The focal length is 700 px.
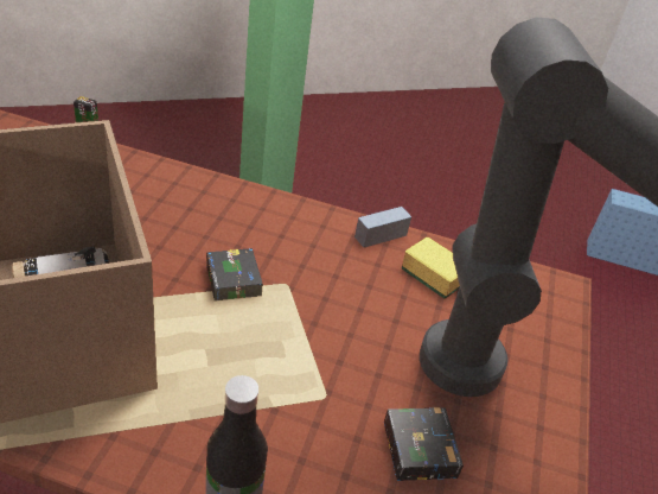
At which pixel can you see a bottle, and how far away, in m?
(236, 461), 0.663 m

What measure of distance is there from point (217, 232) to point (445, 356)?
42.8 cm

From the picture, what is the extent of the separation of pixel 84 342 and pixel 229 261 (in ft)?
1.004

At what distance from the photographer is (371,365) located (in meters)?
0.978

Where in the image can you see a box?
(422, 444)

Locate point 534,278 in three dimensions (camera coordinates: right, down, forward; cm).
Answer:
(24.0, 3.7, 83.2)

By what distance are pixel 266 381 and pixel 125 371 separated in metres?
0.185

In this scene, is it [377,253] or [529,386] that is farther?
[377,253]

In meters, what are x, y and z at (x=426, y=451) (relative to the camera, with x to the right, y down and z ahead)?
(0.117, 0.245, 0.848)

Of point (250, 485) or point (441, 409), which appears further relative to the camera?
point (441, 409)

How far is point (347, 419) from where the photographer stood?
0.903 m

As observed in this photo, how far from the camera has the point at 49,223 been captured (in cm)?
102.3

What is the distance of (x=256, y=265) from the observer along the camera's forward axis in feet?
3.489

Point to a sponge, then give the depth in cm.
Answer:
[432, 267], 109.2 cm

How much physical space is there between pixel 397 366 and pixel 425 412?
0.103 metres

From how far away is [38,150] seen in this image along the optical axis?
94.2 centimetres

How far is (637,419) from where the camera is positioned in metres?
2.171

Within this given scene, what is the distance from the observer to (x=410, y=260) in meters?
1.116

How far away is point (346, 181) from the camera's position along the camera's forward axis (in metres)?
2.948

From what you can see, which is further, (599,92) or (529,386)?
(529,386)
